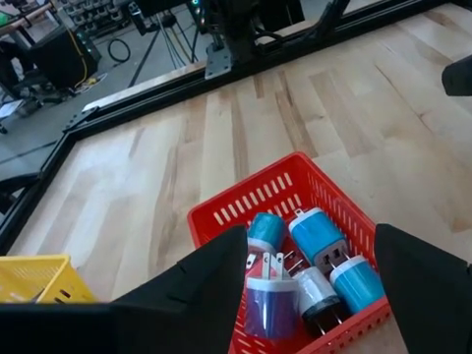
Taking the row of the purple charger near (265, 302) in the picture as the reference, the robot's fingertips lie above it.
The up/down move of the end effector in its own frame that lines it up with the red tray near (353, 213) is 0.041 m down.
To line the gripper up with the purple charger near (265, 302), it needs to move 0.022 m to the left.
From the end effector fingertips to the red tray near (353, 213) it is 0.115 m.
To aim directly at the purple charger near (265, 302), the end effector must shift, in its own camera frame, down.
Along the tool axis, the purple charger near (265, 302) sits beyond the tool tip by 0.059 m.
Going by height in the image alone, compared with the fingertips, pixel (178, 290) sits lower.
